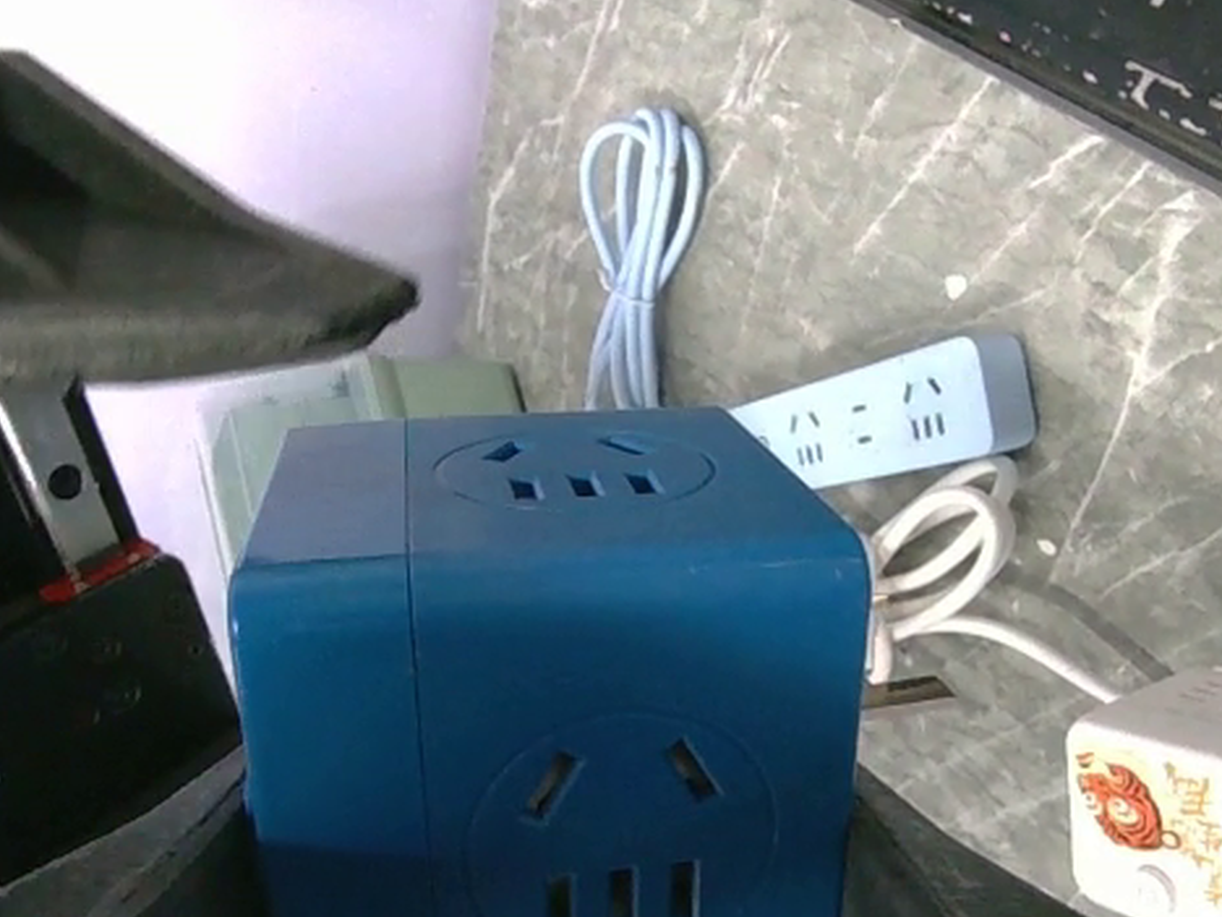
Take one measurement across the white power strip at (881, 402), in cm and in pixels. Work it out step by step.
Real size: about 4.4 cm
Endpoints: (874, 363), (896, 474)
Apparent size = sqrt((896 - 874)^2 + (474 - 363)^2) = 113 px
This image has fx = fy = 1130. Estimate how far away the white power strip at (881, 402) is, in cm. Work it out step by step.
Distance = focal length * real size / apparent size = 1130 * 4.4 / 113 = 44.0 cm
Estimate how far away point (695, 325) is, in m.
0.594
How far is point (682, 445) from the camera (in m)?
0.128
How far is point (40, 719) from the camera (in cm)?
18.0
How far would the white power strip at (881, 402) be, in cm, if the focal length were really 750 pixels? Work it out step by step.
Distance = focal length * real size / apparent size = 750 * 4.4 / 113 = 29.2 cm
